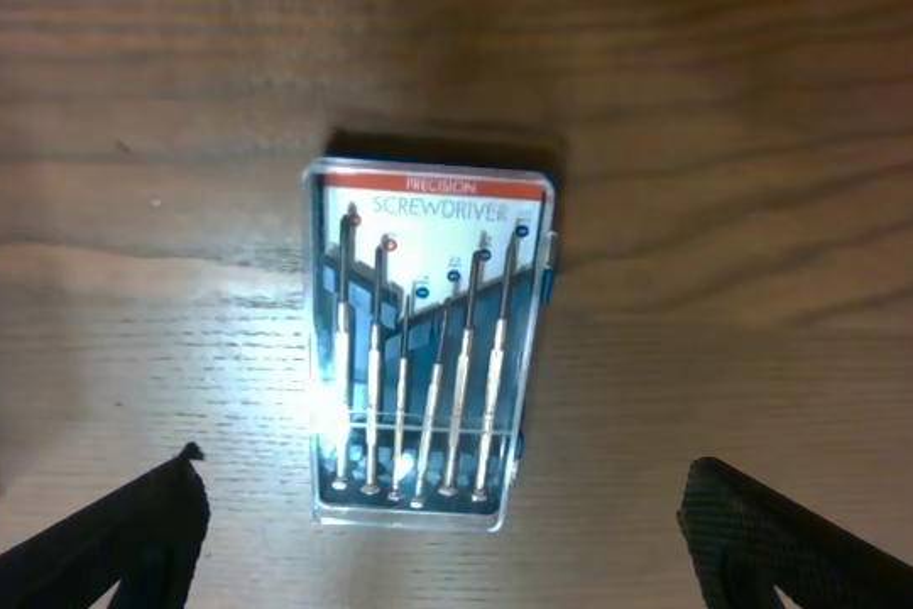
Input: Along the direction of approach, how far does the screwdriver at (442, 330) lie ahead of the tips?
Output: 88 millimeters in the pointing direction.
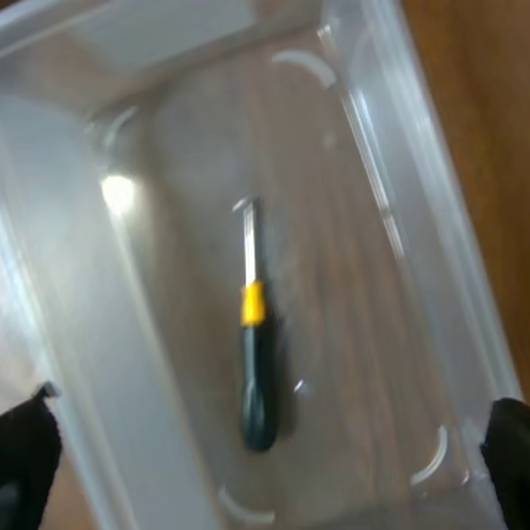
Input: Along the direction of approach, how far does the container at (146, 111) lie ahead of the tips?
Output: 230 millimeters in the pointing direction.
